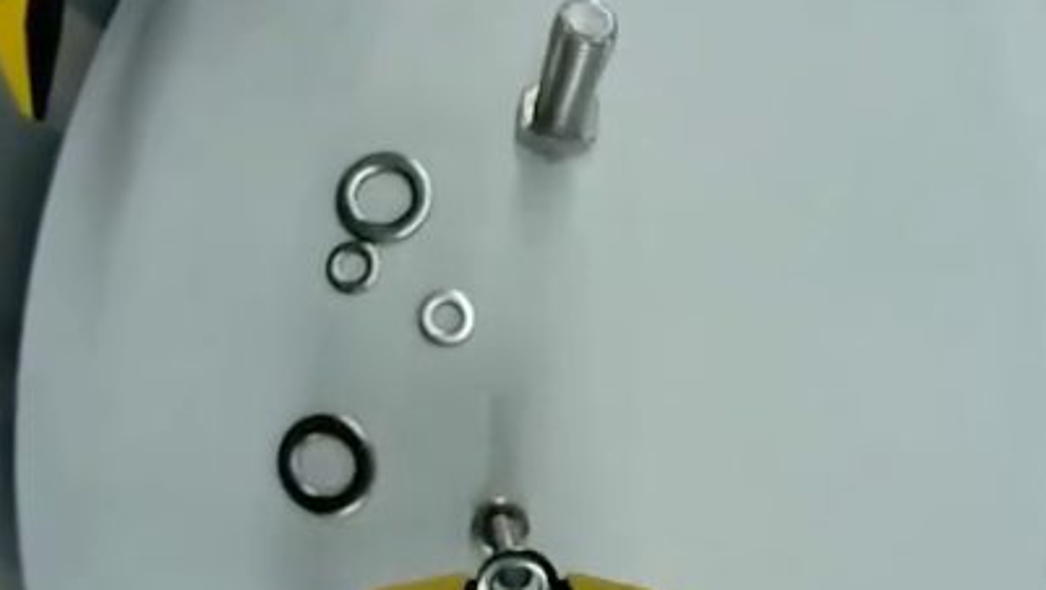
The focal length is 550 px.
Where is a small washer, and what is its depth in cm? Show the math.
Location: (384, 163)
Opposite edges: (337, 197), (429, 197)
Apparent span = 429 - 337 = 92 px
Actual span ≈ 3.4 cm
Depth = focal length * actual span / apparent span = 550 * 3.4 / 92 = 20.3 cm
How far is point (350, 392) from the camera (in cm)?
18.9
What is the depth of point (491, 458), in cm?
18.8
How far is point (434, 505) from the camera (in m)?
0.185
